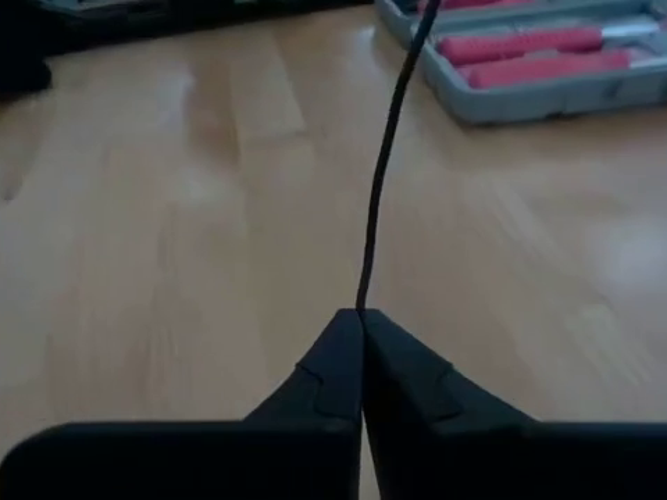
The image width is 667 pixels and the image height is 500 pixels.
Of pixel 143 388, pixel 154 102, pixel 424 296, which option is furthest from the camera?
pixel 154 102

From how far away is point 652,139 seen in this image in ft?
0.816

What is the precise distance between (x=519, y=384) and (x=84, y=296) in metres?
0.177

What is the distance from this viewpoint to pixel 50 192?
0.253 metres

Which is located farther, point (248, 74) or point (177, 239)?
point (248, 74)

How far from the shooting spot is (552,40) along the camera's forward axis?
302mm

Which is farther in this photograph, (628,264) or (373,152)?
(373,152)

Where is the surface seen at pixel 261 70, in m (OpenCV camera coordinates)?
(-0.057, -0.142, 0.356)

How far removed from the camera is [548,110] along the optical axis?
0.259m

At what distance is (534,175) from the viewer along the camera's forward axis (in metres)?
0.232

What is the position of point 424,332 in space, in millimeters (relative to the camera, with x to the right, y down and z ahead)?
(33, 30, 168)

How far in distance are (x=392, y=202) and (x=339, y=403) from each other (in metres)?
0.170

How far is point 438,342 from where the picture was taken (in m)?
0.165

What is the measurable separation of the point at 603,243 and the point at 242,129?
21.0cm

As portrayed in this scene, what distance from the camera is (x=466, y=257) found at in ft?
0.637

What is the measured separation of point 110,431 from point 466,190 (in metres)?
0.214

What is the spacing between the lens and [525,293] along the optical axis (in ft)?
0.584
